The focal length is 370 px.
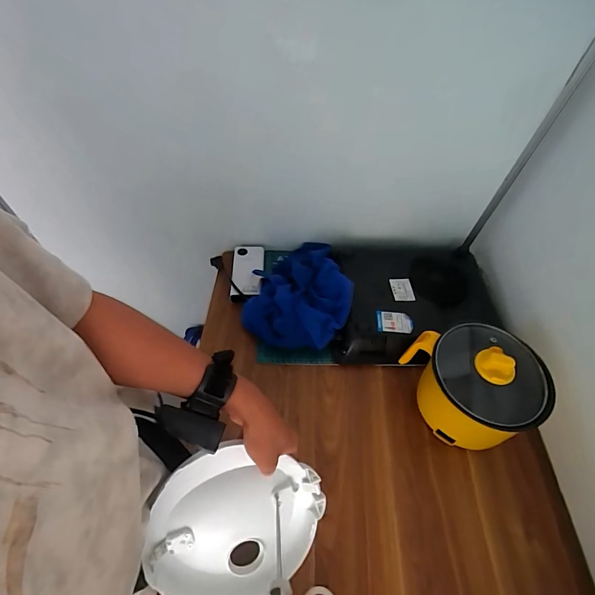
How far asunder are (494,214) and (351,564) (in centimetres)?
69.8

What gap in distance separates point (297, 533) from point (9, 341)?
0.41m

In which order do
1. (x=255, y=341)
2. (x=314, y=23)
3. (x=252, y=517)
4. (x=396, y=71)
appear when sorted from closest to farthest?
(x=314, y=23), (x=396, y=71), (x=252, y=517), (x=255, y=341)

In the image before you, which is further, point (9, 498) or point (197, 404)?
point (197, 404)

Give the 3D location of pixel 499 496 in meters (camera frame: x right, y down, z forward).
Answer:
(0.305, 0.300, 0.557)

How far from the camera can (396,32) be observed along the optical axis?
0.815ft

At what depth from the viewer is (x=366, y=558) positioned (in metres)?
0.51

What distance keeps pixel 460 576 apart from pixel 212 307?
2.032ft

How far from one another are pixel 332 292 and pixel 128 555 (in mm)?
511

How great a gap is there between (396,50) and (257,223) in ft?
1.65

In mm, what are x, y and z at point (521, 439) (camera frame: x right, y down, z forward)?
(370, 235, 610)

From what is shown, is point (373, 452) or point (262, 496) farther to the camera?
point (373, 452)

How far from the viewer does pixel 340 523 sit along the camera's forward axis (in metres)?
0.53

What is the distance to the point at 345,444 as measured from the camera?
60.3 centimetres

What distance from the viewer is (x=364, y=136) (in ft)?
1.54

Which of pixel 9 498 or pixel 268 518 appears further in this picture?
pixel 268 518

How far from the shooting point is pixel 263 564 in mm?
481

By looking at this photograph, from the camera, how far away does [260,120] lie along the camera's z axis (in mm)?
439

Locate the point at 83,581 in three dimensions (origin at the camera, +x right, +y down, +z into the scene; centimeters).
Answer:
(-15.1, 20.2, 26.2)

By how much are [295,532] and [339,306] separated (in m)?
0.37

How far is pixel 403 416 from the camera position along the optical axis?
0.63m

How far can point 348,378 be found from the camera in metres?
0.67

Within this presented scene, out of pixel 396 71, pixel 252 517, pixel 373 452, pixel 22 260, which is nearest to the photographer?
pixel 22 260
